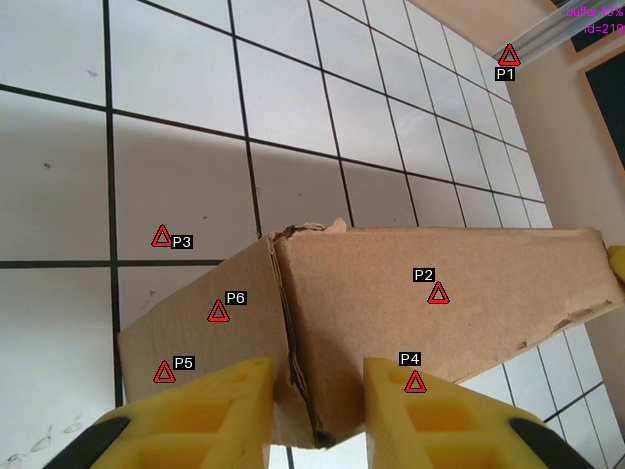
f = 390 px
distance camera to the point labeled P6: 12.3 cm
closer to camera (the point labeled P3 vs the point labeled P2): the point labeled P2
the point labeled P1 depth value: 77.6 cm
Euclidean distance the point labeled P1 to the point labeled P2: 83.5 cm
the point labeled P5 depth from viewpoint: 15.9 cm
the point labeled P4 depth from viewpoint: 7.8 cm
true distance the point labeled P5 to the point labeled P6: 5.7 cm
